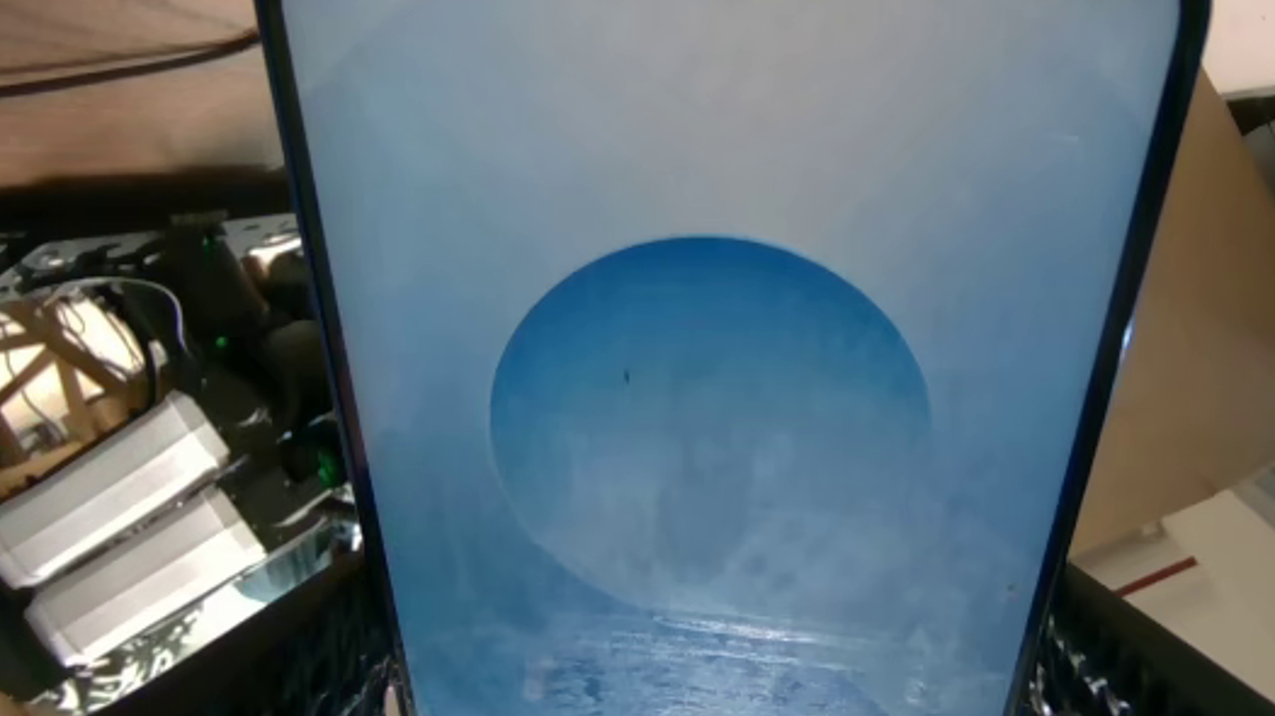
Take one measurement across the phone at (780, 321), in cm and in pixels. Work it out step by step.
True span ~ 7.4 cm
Opposite edges: (324, 321), (1125, 321)
Apparent span = 1125 - 324 = 801 px
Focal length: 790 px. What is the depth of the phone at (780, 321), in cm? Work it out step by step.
Distance from the camera = focal length * true span / apparent span = 790 * 7.4 / 801 = 7.3 cm
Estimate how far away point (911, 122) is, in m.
0.065
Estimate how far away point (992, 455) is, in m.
0.077
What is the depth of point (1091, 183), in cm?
6.6
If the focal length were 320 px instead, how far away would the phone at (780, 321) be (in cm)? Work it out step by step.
Distance from the camera = focal length * true span / apparent span = 320 * 7.4 / 801 = 3.0 cm
